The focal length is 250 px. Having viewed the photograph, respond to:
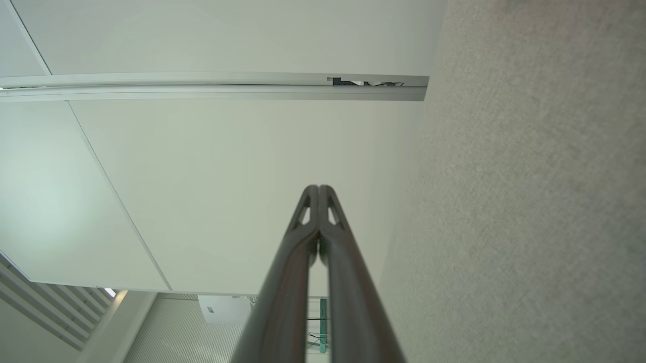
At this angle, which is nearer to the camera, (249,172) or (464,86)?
(464,86)

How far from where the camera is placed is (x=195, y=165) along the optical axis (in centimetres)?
79.2

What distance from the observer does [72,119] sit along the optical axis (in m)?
0.710

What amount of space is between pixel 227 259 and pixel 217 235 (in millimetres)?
161

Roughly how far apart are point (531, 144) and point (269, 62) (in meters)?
0.583

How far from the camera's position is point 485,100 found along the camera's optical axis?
0.202m

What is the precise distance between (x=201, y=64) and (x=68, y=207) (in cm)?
84.5

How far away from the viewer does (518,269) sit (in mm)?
164

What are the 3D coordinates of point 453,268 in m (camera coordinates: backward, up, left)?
(-0.245, -0.092, -0.133)

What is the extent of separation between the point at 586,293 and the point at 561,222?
0.038 metres

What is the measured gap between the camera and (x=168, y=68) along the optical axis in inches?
24.44

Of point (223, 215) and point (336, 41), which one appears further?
point (223, 215)

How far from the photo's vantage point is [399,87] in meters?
0.637

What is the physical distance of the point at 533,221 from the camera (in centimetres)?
15.3

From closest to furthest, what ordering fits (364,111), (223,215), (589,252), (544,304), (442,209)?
(589,252) → (544,304) → (442,209) → (364,111) → (223,215)

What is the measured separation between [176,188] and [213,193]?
0.423 feet

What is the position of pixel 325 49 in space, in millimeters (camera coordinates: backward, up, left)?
(-583, 306, -8)

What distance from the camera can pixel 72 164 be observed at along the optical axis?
0.803 metres

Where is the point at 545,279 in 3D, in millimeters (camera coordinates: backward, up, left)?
(-143, -62, -136)

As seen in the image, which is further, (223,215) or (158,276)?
(158,276)

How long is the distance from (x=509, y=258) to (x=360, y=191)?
66.0cm

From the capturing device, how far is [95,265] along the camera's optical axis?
1131 mm

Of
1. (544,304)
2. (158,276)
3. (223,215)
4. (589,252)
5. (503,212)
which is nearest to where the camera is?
(589,252)
